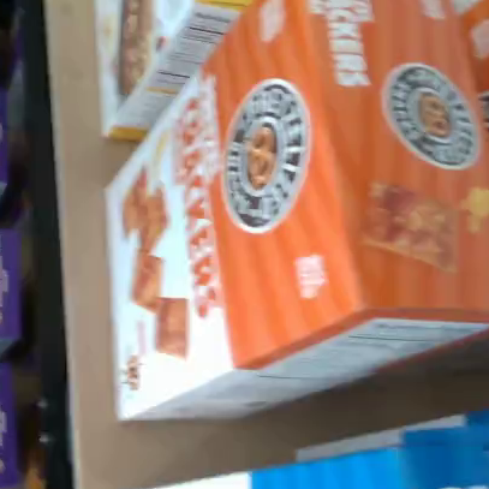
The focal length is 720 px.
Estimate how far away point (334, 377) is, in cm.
30.5
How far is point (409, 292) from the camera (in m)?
0.217
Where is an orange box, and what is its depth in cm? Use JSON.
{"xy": [337, 244], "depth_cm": 22.3}
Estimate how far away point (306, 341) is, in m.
0.242
